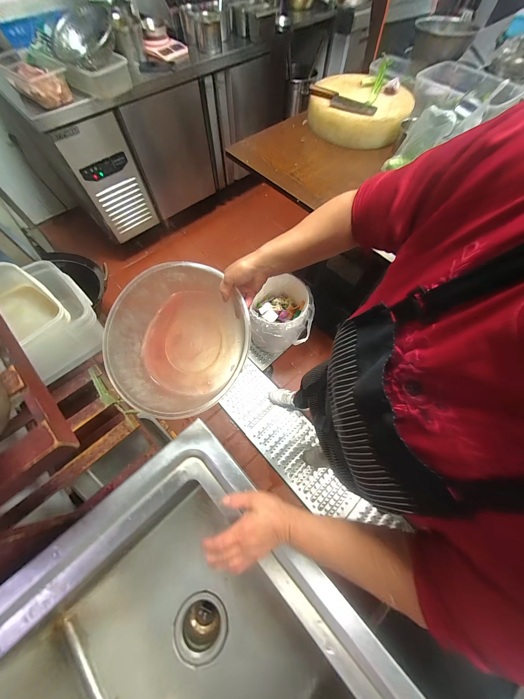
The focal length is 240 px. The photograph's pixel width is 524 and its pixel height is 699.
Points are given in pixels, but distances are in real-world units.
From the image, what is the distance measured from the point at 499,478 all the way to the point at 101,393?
0.811m

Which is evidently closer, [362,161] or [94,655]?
[94,655]

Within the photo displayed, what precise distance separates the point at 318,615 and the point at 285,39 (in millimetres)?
2405

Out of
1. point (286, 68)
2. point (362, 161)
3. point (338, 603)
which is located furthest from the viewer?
point (286, 68)

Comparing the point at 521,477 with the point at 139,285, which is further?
the point at 139,285

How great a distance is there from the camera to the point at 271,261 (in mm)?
402

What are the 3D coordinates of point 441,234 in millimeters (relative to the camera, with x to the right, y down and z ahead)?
(156, -99, 205)

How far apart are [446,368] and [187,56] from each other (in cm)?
181.9

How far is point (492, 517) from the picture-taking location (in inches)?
6.55

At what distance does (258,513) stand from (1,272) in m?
0.841

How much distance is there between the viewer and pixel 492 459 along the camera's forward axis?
0.535ft

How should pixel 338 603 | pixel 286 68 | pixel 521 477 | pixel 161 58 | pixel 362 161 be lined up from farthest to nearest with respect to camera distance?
pixel 286 68
pixel 161 58
pixel 362 161
pixel 338 603
pixel 521 477

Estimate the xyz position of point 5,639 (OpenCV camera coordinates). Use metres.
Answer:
(-0.364, 0.411, 0.335)

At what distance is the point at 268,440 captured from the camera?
3.765ft

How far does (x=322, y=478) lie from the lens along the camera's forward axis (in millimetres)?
1090

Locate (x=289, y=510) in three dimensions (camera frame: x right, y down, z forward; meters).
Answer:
(0.039, 0.234, 0.342)

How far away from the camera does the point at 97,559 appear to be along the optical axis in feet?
1.258

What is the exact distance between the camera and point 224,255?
195.0 centimetres

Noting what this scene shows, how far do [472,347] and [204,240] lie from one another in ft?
6.379

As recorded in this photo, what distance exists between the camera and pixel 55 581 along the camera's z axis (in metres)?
0.366

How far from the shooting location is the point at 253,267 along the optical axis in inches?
15.76

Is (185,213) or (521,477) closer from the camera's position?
(521,477)

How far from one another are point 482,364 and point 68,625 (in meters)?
0.833
